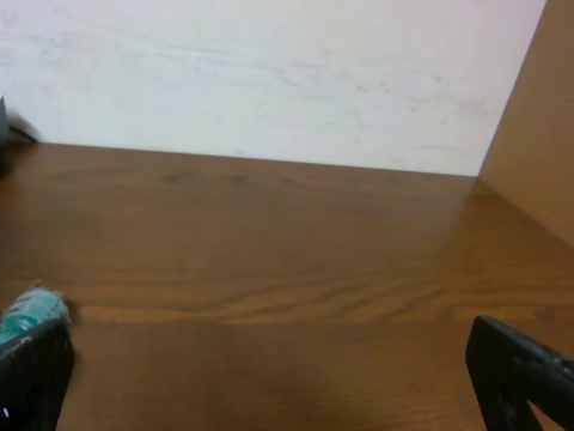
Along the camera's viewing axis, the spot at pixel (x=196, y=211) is 448 mm out.
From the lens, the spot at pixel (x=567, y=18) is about 551 mm away.
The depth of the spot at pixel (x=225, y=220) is 441 mm.
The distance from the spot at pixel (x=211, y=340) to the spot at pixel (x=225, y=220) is 173 mm.
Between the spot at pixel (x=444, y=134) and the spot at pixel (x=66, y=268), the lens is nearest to the spot at pixel (x=66, y=268).
